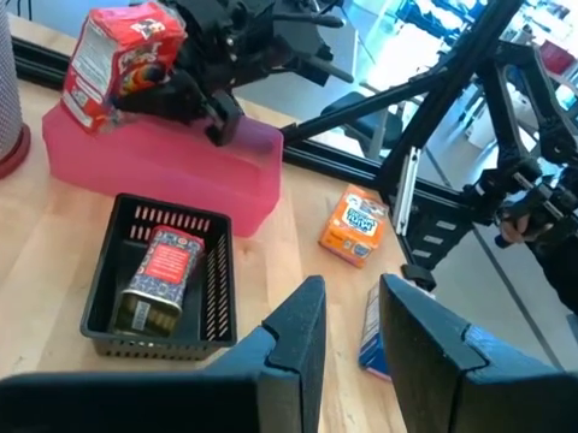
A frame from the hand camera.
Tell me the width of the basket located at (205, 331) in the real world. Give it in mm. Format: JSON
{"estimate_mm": 110}
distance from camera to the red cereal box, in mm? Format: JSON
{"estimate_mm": 316}
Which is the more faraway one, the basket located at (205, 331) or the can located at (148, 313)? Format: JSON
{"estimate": "basket"}
